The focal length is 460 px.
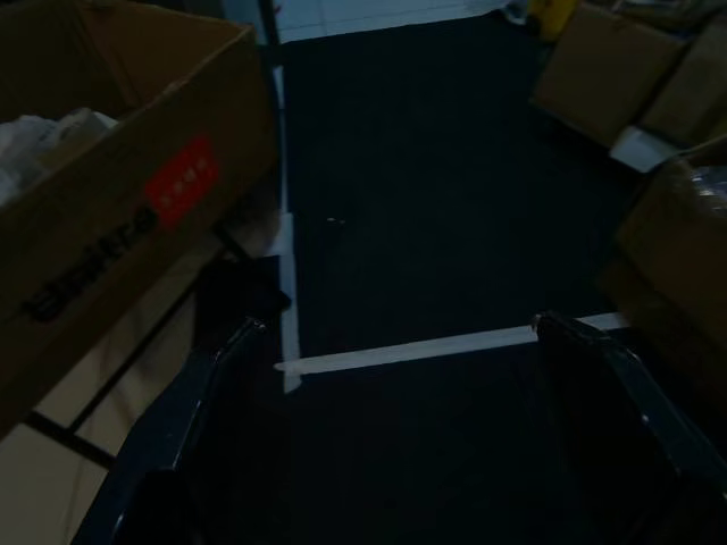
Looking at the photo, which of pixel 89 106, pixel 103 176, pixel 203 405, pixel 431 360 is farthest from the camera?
pixel 431 360

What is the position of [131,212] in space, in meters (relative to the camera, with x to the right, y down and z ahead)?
(-0.232, -0.054, 0.454)

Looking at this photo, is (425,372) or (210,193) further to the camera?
(425,372)

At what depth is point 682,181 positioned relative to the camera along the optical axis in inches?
25.73

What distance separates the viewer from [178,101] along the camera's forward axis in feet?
1.497

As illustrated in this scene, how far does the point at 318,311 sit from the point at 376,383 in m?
0.197

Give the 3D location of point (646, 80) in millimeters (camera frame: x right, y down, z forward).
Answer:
(591, -400, 990)

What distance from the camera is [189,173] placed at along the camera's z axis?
1.655ft

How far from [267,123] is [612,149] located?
2.775 feet

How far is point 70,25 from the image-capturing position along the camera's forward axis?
2.088ft

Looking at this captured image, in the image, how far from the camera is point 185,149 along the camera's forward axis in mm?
488

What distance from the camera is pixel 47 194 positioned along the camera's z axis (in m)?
0.374

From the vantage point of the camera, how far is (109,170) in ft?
1.364

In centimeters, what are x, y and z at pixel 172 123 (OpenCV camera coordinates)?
(-19.3, -14.3, 45.8)

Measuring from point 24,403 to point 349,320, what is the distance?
0.571 meters

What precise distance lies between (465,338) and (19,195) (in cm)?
72.2

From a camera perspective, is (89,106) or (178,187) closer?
(178,187)

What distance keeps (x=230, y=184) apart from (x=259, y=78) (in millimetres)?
130

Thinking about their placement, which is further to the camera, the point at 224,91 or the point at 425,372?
the point at 425,372

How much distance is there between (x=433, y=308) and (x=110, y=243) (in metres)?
0.626

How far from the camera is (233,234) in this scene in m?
1.098

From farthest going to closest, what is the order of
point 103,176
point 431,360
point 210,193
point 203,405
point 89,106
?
1. point 431,360
2. point 89,106
3. point 210,193
4. point 103,176
5. point 203,405

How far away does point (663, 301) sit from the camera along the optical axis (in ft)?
2.547
